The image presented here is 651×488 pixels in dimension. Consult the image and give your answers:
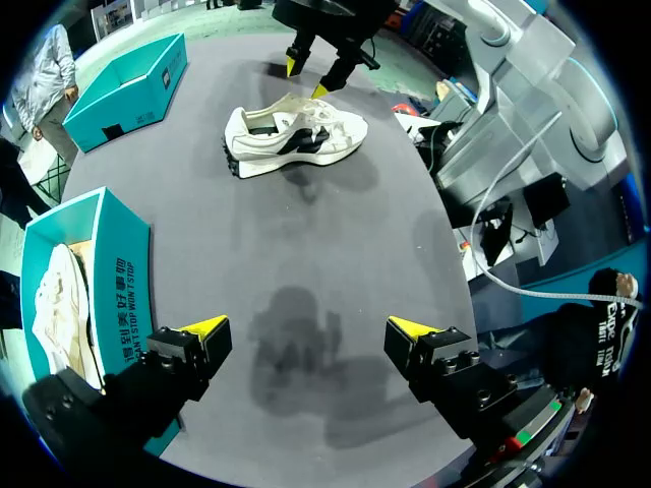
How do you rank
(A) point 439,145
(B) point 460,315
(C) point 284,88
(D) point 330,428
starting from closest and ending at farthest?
(D) point 330,428 < (B) point 460,315 < (C) point 284,88 < (A) point 439,145

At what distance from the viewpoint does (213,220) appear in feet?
1.069

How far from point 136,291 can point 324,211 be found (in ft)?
1.107

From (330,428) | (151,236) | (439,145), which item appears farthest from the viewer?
(439,145)

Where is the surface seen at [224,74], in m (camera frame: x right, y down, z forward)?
(-0.281, -0.503, 0.447)

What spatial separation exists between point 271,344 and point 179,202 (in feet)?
0.934

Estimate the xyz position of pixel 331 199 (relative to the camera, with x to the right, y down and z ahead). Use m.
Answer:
(0.022, -0.079, 0.383)

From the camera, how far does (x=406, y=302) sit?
0.354 metres

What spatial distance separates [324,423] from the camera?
0.262 metres

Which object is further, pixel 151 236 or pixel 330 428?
pixel 151 236

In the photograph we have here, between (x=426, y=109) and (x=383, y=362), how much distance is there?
2.637 meters

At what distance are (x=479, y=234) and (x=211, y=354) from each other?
1035 mm

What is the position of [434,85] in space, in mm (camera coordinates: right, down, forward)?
(1839, -2496, 2348)

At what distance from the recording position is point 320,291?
331 millimetres

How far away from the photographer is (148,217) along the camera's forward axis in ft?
0.979

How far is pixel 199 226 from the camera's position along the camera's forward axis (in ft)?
1.044

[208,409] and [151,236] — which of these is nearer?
[208,409]

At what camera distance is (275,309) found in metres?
0.308

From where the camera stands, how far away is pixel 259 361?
278 mm

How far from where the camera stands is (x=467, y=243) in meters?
0.691

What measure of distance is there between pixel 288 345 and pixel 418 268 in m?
0.272

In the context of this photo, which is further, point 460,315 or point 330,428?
point 460,315

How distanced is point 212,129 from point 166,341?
0.462 m
